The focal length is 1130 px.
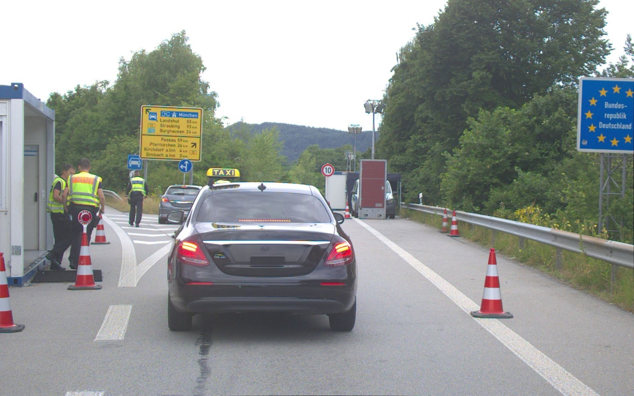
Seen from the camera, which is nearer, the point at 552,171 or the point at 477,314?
the point at 477,314

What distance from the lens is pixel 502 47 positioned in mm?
50532

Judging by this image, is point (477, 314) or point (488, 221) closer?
point (477, 314)

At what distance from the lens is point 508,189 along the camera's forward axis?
33029mm

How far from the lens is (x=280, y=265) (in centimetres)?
1023

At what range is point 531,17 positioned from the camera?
1980 inches

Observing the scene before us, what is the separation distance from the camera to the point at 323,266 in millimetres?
10044

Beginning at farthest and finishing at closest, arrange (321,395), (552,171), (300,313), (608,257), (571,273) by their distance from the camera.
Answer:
1. (552,171)
2. (571,273)
3. (608,257)
4. (300,313)
5. (321,395)

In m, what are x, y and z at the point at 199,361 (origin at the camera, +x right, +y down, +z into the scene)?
(-0.96, 1.39, 9.46)

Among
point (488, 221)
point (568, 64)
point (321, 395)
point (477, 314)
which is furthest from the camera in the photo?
point (568, 64)

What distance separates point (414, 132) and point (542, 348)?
60.2 m

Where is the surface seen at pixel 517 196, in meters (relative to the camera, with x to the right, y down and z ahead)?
(5.78, 0.08, 32.24)

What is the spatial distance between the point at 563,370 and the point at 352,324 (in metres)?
2.42

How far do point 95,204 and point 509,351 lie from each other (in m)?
9.28

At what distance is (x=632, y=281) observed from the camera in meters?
15.2

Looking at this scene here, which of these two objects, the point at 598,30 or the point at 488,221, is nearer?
the point at 488,221

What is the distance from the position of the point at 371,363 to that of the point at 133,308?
4.28 meters

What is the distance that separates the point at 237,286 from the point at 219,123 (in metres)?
65.4

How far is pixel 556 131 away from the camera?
33.6 m

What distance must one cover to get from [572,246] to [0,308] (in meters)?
9.71

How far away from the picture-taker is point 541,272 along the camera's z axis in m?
19.5

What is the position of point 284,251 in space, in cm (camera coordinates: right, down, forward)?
(-27, 51, 1016)

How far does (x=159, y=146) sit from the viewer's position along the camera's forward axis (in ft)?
201
